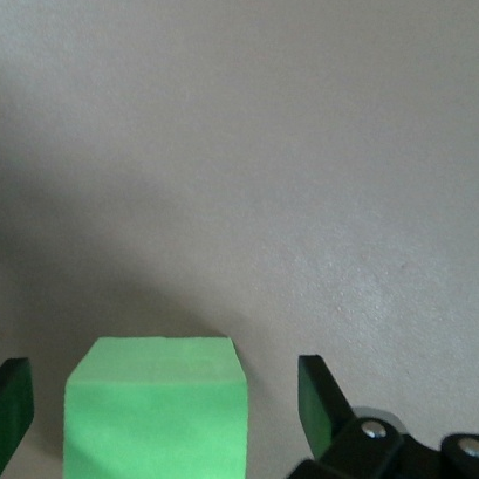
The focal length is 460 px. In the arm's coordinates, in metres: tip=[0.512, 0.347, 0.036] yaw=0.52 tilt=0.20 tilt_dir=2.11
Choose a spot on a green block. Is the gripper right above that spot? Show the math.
Green block: pixel (157, 410)
Spot straight below the gripper: (166, 364)
Gap right in the picture ≈ -0.002 m
Gap up in the picture ≈ -0.009 m
Picture right, in the arm's axes = (cos(yaw), sin(yaw)) = (cos(0.52), sin(0.52)) = (0.868, 0.497)
Picture up, in the arm's axes = (-sin(yaw), cos(yaw)) = (-0.497, 0.868)
Move = gap right * picture right + gap up * picture up = -0.002 * (0.868, 0.497) + (-0.009) * (-0.497, 0.868) = (0.003, -0.009) m
New position = tip + move = (0.512, 0.347) + (0.003, -0.009) = (0.515, 0.338) m
Length of the move = sqrt(0.003^2 + (-0.009)^2) = 0.009 m
Lined up (within 0.02 m)? 0.009 < 0.02, so yes
